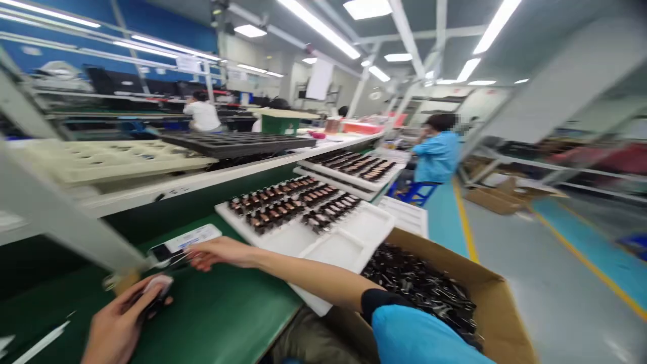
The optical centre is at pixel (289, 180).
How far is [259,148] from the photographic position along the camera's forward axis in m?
0.430

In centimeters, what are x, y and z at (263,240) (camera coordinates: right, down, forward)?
(-6.9, 21.4, 42.6)

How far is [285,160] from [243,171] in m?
0.172

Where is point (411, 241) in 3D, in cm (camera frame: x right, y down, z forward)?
(49.1, 32.7, 63.5)

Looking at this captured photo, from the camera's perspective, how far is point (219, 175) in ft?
1.395

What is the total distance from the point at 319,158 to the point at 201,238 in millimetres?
741

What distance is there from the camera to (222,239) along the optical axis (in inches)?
13.40

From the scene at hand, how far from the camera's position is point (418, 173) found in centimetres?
174.1

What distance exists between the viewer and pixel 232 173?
0.450 meters

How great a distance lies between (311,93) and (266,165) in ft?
3.348

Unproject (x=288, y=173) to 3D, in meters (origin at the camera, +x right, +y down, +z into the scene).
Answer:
(-0.010, -0.068, 1.262)

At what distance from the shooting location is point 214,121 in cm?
248.3

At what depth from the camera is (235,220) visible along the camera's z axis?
485 millimetres

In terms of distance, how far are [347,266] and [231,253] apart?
28.3 centimetres

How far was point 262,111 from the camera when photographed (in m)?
0.768

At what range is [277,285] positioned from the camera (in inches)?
15.25
